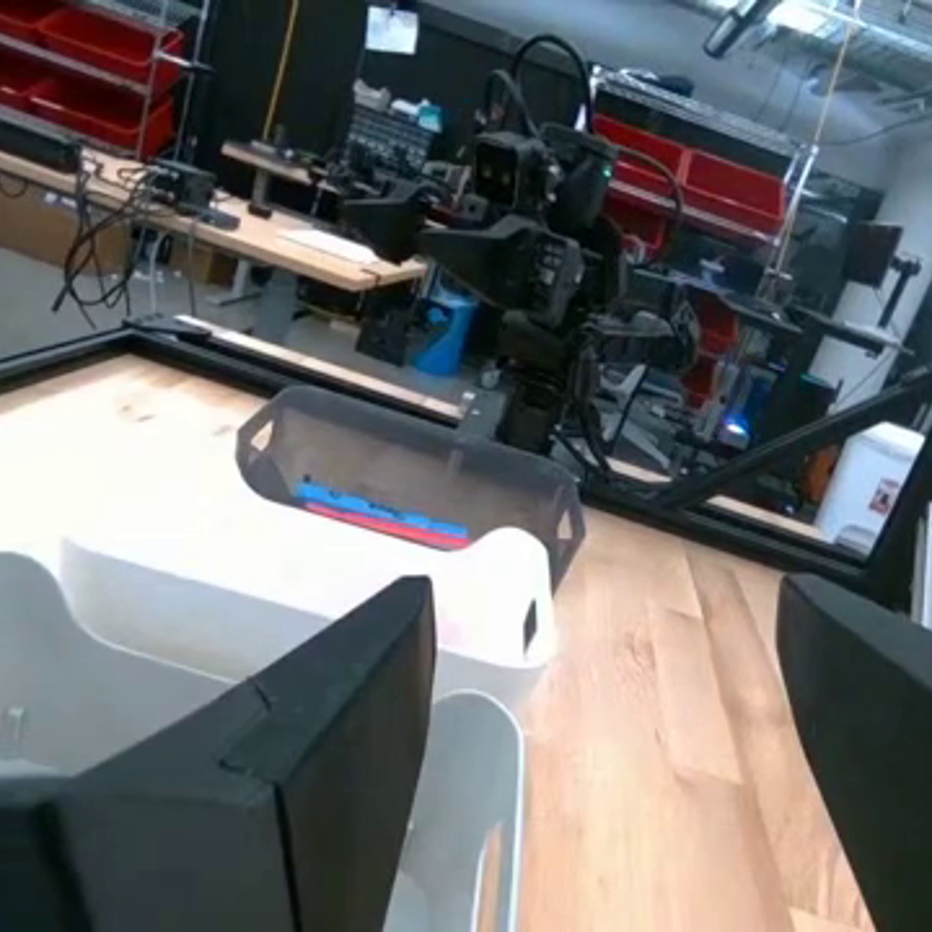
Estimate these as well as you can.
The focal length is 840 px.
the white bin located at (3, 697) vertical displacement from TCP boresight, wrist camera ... 108 millimetres down
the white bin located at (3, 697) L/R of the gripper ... left
